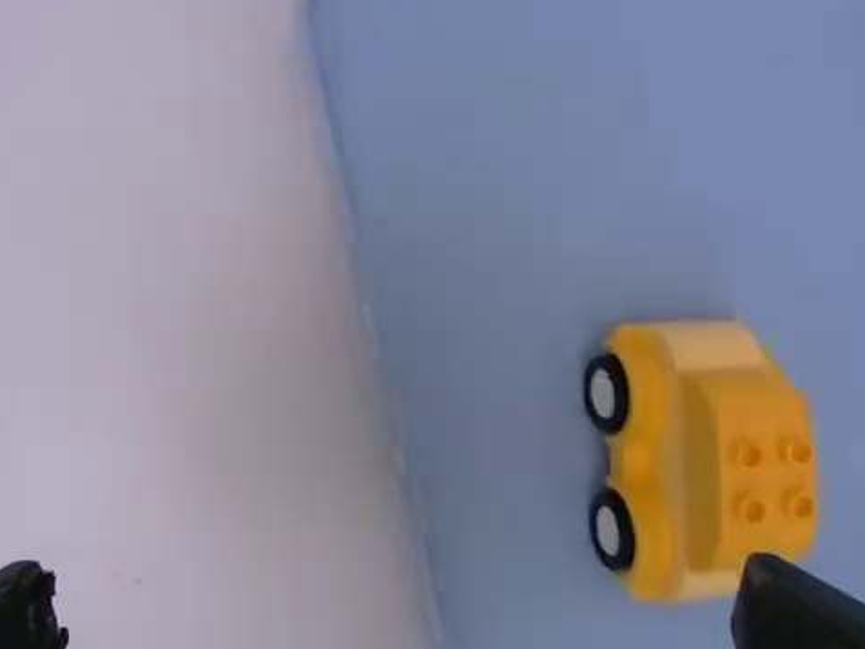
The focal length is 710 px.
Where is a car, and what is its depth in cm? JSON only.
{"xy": [708, 459], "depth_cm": 21.4}
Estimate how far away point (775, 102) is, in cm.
28.0
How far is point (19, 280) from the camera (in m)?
0.233
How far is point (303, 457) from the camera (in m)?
0.247
